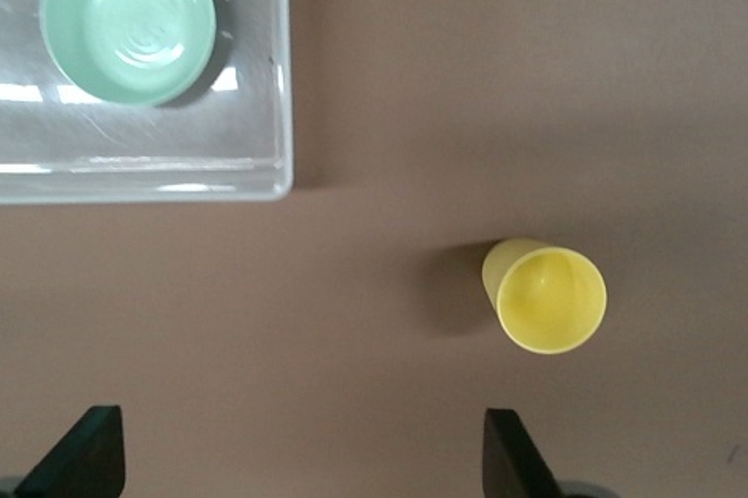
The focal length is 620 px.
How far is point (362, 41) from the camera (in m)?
0.472
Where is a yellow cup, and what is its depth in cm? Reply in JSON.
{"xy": [546, 290], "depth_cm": 48.4}
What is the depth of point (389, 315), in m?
0.509
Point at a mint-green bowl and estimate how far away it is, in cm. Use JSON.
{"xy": [127, 18], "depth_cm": 46.4}
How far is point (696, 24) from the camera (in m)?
0.476
